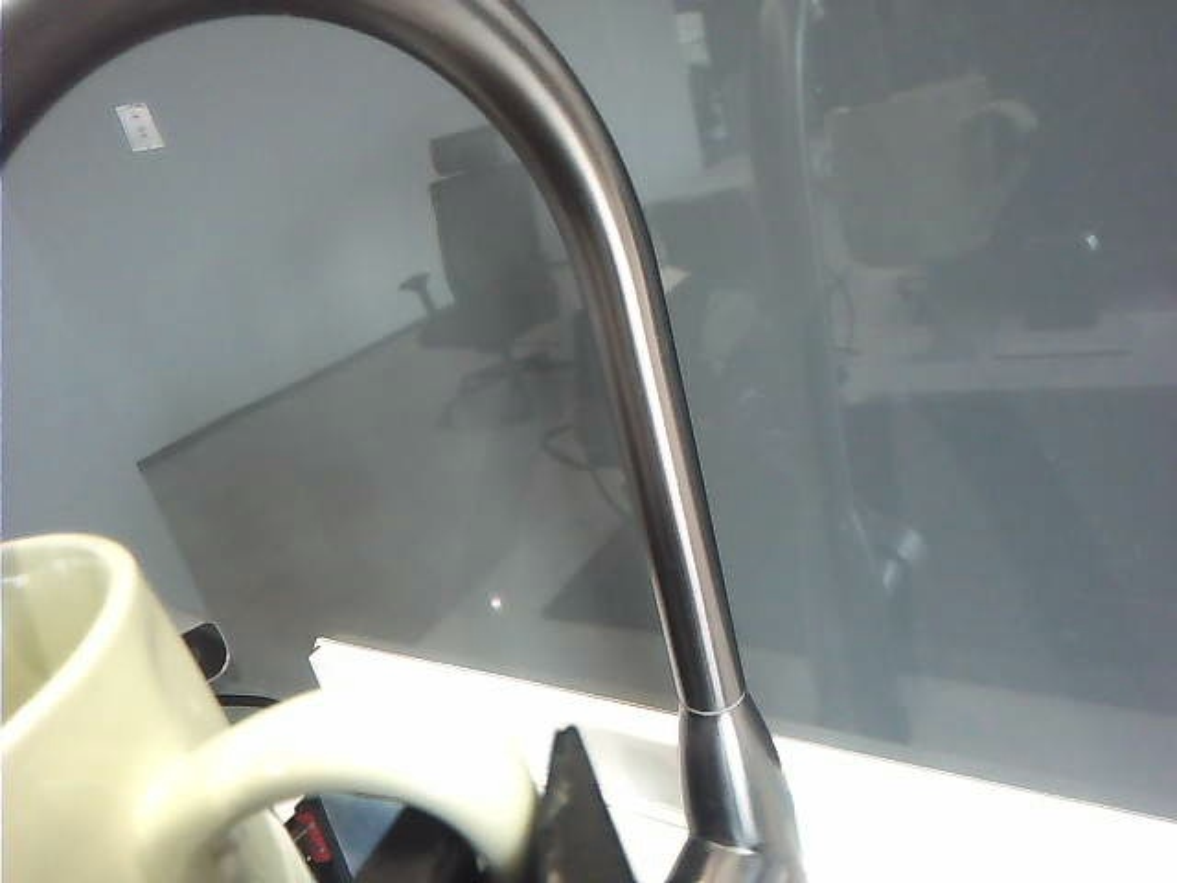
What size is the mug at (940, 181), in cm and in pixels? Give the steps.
True size: about 5.0 cm
Endpoints: (921, 87), (955, 256)
Size in pixels = sqrt((955 - 921)^2 + (256 - 87)^2) = 172 px
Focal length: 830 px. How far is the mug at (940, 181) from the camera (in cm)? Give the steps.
Depth = focal length * true size / size in pixels = 830 * 5.0 / 172 = 24.1 cm
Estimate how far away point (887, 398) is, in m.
0.29
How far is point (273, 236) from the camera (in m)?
0.39
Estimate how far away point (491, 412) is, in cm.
37.0
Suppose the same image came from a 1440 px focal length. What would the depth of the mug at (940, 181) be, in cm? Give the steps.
Depth = focal length * true size / size in pixels = 1440 * 5.0 / 172 = 41.9 cm
